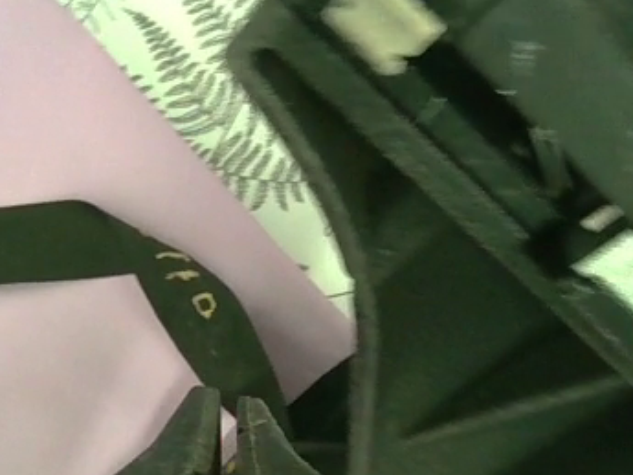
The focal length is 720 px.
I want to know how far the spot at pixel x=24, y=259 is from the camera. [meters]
0.218
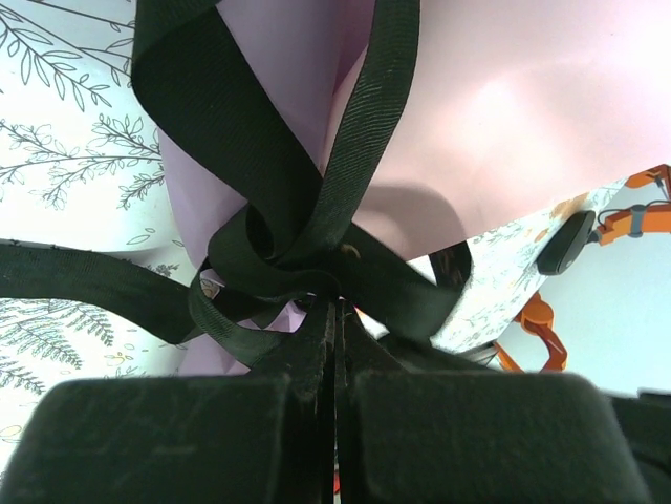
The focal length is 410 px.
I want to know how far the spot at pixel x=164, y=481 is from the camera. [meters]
0.029
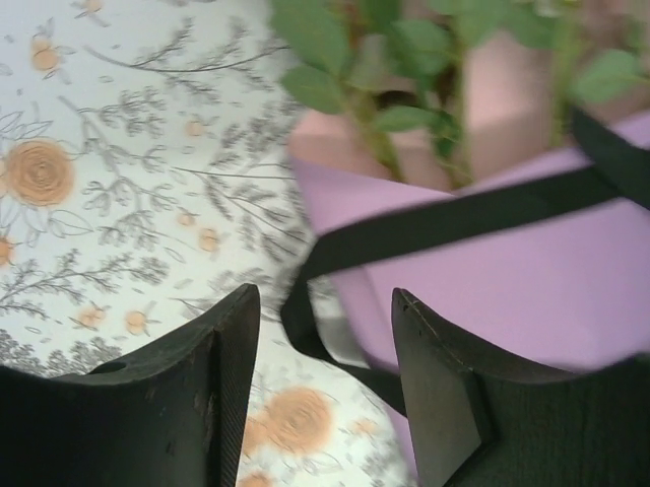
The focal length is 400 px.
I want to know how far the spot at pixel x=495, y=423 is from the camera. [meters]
0.058
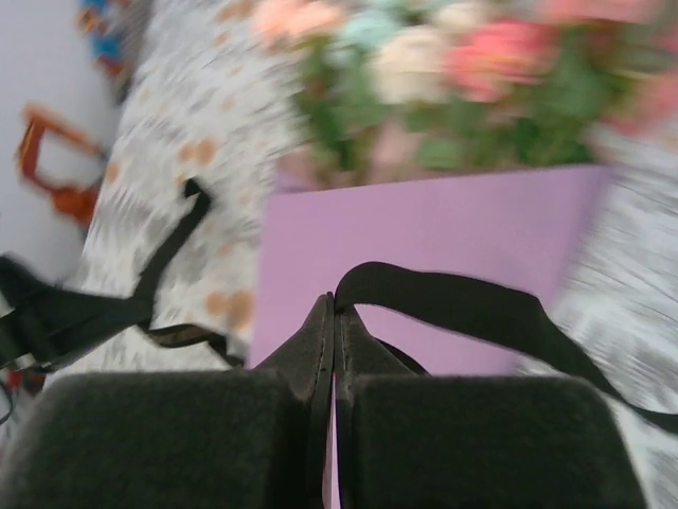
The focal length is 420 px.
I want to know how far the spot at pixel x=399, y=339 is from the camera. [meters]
0.338
